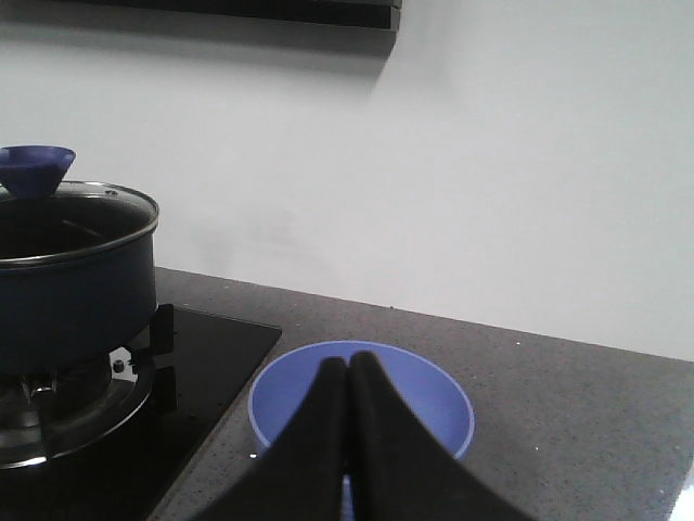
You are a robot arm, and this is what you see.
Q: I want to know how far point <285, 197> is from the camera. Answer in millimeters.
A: The camera is 625 mm from point <285, 197>.
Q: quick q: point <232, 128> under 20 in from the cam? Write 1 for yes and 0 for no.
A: 0
